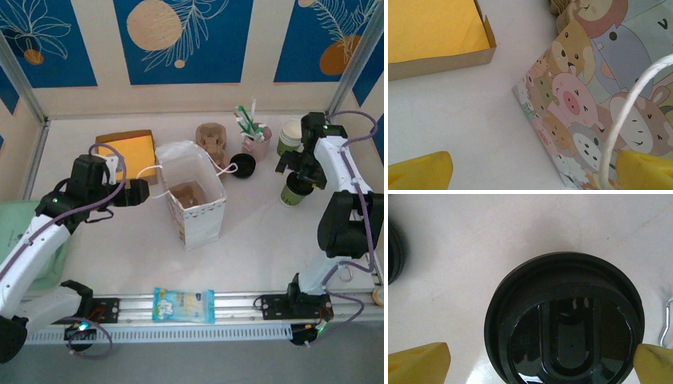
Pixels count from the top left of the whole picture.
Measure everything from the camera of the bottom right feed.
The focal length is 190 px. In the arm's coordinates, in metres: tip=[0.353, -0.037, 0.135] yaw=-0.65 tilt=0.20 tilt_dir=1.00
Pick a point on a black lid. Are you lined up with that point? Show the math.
Black lid: at (564, 324)
Where the gripper would land: (542, 344)
Gap right in the picture ≈ 0.012 m
Gap up in the picture ≈ 0.011 m
Picture right, in the arm's axes = (cos(yaw), sin(yaw)) = (cos(-0.65), sin(-0.65)) = (0.796, -0.605)
Picture up, in the arm's axes = (-sin(yaw), cos(yaw)) = (0.605, 0.796)
Move = gap right × picture right + gap up × picture up = 0.012 × (0.796, -0.605) + 0.011 × (0.605, 0.796) = (0.016, 0.001) m
Target = tip + move = (0.353, -0.037) + (0.016, 0.001) = (0.369, -0.036) m
Distance to move = √(0.016² + 0.001²) = 0.016 m
Lined up (within 0.02 m)? 0.016 < 0.02, so yes
